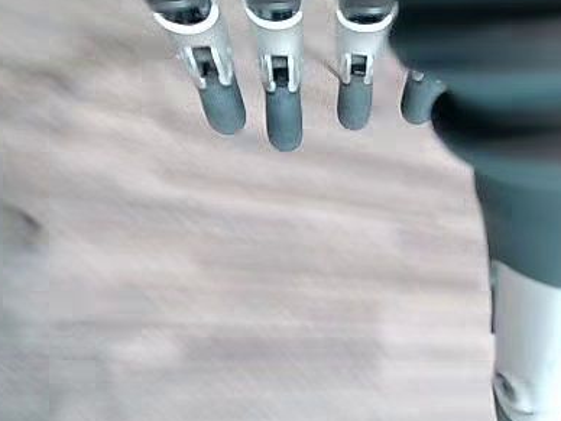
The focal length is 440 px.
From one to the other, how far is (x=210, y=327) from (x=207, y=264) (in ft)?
0.280

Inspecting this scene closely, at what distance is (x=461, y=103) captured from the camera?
0.106 metres

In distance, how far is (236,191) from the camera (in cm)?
62.0

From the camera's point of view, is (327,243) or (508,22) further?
(327,243)

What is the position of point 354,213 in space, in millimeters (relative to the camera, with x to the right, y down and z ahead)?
(118, 4, 681)

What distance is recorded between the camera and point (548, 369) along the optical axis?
14.3cm

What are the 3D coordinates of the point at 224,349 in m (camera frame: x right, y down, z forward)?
(-0.074, 0.189, 0.599)

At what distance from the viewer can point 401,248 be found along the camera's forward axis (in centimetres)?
70.3

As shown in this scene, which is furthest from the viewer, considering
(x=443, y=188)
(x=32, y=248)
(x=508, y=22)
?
(x=443, y=188)

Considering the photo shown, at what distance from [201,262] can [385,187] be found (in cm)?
31.4

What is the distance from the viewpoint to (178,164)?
0.592 meters

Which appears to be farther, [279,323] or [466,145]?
[279,323]

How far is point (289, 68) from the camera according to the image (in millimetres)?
162

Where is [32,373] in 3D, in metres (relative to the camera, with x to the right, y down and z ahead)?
(-0.273, 0.183, 0.521)

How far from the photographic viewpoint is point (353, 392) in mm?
661

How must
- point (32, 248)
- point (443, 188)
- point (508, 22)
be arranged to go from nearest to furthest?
point (508, 22) < point (32, 248) < point (443, 188)

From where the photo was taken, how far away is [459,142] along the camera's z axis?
0.366 ft

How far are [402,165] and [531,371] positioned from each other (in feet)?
1.950

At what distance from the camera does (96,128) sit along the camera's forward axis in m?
0.561

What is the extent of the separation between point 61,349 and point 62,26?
0.373m

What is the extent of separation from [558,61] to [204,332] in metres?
0.565

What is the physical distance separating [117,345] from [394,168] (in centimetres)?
47.5
